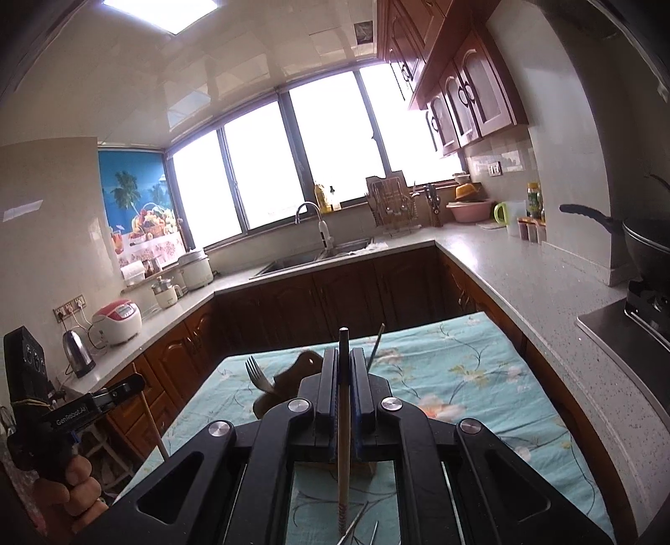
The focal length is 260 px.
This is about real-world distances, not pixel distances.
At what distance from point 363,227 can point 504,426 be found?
1.729 m

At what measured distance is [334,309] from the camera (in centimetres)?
152.6

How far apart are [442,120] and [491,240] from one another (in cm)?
82.7

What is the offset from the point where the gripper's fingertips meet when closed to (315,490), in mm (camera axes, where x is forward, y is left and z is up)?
(156, 37, -253)

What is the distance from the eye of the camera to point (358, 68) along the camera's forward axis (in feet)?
5.080

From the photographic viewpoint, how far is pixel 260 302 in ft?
5.115

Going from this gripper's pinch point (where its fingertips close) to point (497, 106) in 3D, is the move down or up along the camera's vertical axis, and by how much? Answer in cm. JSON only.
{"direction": "up", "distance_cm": 70.1}

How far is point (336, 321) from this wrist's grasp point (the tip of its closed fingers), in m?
1.435

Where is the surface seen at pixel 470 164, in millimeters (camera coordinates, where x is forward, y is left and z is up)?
(1697, -1037, 982)

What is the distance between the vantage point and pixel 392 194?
1.607m

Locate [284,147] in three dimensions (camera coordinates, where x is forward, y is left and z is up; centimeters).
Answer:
(190.0, 46.4, 117.3)

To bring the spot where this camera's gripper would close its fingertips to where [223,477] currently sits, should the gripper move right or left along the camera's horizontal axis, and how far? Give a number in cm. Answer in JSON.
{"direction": "left", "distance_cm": 3.2}

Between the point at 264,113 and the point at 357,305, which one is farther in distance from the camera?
the point at 264,113

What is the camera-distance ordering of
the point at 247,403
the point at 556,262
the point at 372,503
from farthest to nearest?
1. the point at 556,262
2. the point at 247,403
3. the point at 372,503

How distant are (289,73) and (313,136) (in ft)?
1.983

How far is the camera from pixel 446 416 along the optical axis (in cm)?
35.6

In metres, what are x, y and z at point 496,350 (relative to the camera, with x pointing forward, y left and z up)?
(0.451, -0.322, -0.129)

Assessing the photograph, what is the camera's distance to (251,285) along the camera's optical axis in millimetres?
1524

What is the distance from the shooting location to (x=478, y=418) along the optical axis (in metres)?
0.326

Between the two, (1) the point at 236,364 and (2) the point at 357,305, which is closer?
(1) the point at 236,364

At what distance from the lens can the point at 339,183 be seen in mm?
1959

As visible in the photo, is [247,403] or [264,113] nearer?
[247,403]

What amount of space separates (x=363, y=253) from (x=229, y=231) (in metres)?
1.438

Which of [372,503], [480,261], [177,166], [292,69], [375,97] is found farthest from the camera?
[177,166]

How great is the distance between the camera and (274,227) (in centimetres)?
199.9

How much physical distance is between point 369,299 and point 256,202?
1359 mm

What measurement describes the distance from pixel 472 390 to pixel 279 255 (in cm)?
187.8
